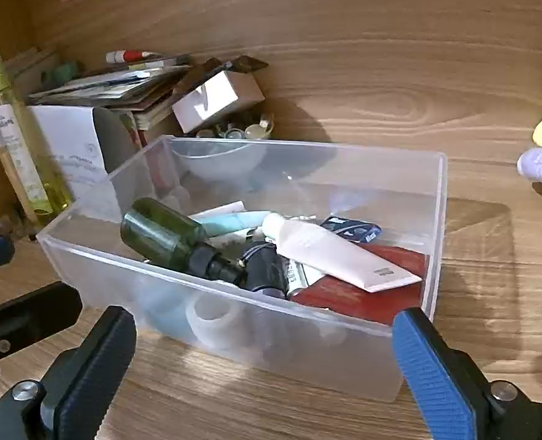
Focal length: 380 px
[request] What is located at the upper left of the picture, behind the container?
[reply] It is a stack of papers or magazines.
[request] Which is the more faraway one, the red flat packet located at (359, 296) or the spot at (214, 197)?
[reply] spot at (214, 197)
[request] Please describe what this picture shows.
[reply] The picture shows a clear plastic bin holding assorted items on a wooden surface, with a stack of papers and other objects behind it and gripper fingers visible at the lower edges.
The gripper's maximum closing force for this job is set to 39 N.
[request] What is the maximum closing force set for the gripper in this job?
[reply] The maximum closing force is set to 39 N.
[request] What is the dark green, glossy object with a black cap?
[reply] A bottle
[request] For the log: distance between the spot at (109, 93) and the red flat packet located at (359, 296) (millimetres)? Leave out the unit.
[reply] 293
